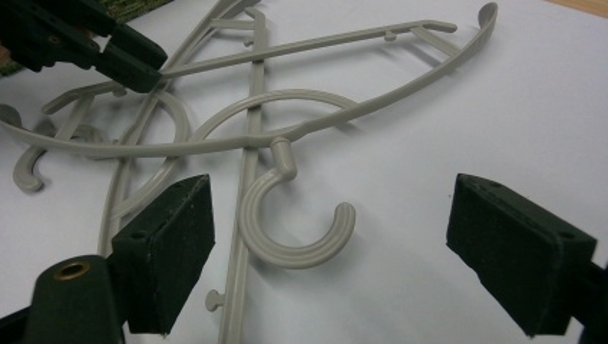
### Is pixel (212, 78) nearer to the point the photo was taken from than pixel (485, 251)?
no

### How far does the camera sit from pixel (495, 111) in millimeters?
around 226 millimetres

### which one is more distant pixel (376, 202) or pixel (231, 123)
pixel (231, 123)

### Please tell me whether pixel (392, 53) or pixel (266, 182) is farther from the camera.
pixel (392, 53)

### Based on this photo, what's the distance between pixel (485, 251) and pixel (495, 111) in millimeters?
around 182 millimetres

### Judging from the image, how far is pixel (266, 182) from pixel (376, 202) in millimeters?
around 69 millimetres

